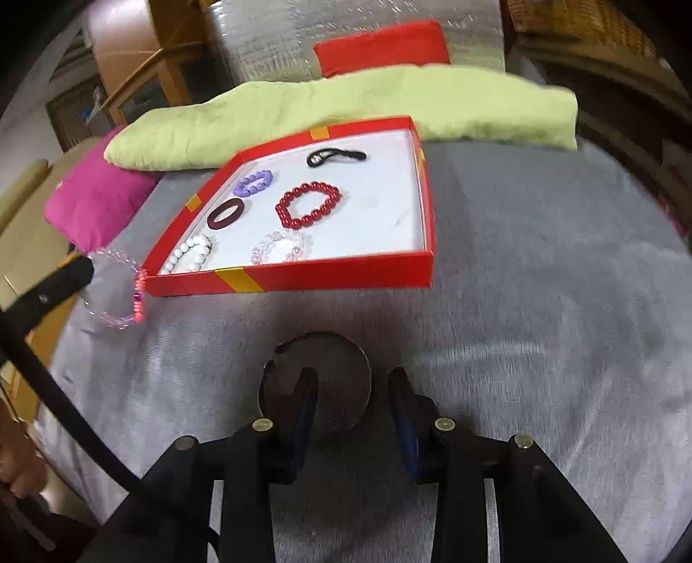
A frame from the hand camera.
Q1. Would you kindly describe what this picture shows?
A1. A gripper is over a grey cloth with a thin dark hoop on it, near a red-edged box of bracelets and hair ties, while another gripper at the left holds a clear and pink beaded bracelet.

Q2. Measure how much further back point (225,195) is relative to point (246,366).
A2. 14.7 cm

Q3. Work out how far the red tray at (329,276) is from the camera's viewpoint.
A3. 15.7 cm

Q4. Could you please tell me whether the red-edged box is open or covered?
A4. The box is open, with no lid over it.

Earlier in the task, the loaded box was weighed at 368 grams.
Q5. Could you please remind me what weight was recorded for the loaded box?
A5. 368 grams

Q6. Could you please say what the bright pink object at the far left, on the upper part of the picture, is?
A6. A pink cushion

